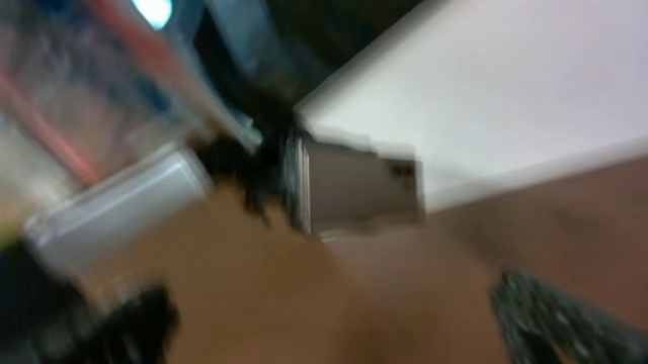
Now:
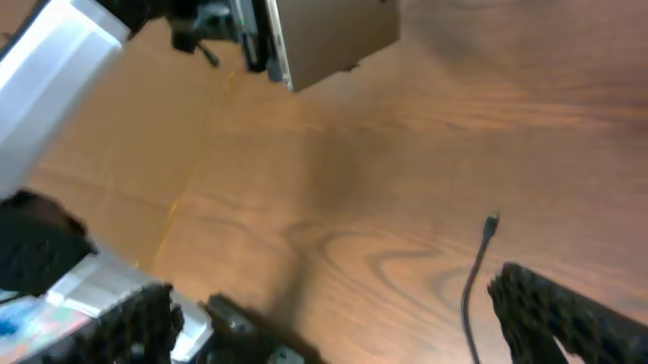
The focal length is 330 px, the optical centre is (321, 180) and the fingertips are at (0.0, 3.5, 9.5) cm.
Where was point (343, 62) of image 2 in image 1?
[358, 213]
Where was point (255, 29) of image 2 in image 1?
[293, 189]
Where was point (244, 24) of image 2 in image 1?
[289, 189]
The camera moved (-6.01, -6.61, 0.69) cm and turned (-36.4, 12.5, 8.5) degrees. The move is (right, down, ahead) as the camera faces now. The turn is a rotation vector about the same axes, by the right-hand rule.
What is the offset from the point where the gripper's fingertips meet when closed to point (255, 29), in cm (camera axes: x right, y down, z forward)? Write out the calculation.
In image 1: (293, 189)
Lens distortion: small
Corrected for the turn = (293, 189) rotated by (36.4, -12.5, -8.5) degrees = (184, -43)
Disparity in y = -43 - 29 = -72 px
Pixels from centre = -43 - 180 = -223 px
Depth = (focal length * move down - pixels from centre * move ahead) / disparity = (330 * (-6.61) - (-223) * 0.69) / (-72) = (-2181.3 - (-153.87)) / (-72) = -2027.43 / (-72) = 28.2 cm
Right of the camera = (x - centre x) * depth / focal length = (255 - 321) * 28.2 / 330 = -5.6 cm
Down from the camera = (y - centre y) * depth / focal length = (29 - 180) * 28.2 / 330 = -12.9 cm
From the fingertips = (right, down, depth) - fingertips = (-5.6, -12.9, 28.2) - (0.0, 3.5, 9.5) = (-5.6, -16.4, 18.7) cm
Between the fingers? no
